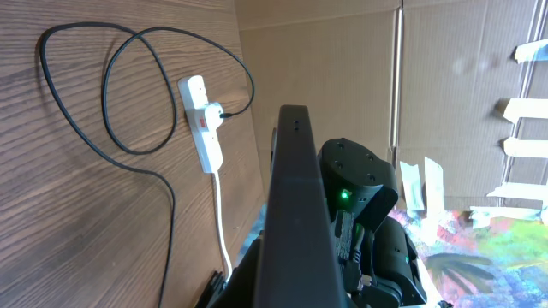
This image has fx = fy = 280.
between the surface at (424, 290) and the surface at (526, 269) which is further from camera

Between the surface at (526, 269) and the surface at (424, 290), the one that lies farther from the camera is the surface at (526, 269).

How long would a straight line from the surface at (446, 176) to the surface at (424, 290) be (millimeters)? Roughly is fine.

Between the surface at (446, 176) and the surface at (424, 290), the distance is 705 mm.

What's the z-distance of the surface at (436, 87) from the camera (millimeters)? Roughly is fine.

The estimated depth of the surface at (436, 87) from the camera is 754 mm.

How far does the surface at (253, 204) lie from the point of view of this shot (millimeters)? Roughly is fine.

From the lens, the surface at (253, 204) is about 903 mm away.

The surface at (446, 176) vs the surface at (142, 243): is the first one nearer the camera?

No

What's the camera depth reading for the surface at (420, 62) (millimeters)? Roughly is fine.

The z-distance from the camera to the surface at (420, 62) is 738 mm.

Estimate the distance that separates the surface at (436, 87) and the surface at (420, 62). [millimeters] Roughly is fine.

The estimated distance from the surface at (420, 62) to the surface at (436, 87) is 82 mm.

